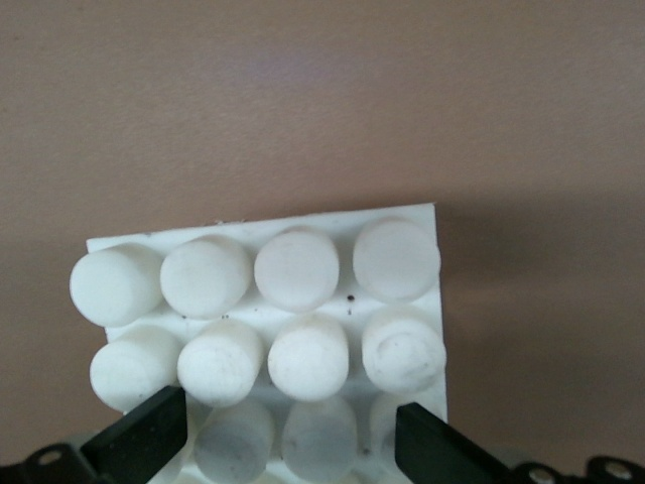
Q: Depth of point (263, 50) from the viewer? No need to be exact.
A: ~141 millimeters
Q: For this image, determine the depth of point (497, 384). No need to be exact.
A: ~154 millimeters
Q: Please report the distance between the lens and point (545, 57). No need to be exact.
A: ~135 millimeters
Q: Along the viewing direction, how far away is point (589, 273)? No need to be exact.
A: ~145 millimeters
